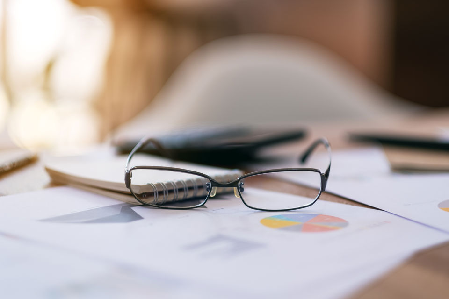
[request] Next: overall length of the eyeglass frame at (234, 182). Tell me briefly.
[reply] Looks like 0.133 m.
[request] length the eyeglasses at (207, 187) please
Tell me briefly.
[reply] close to 0.129 m
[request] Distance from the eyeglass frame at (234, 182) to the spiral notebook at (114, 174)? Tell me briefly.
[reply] They're about 0.087 m apart.
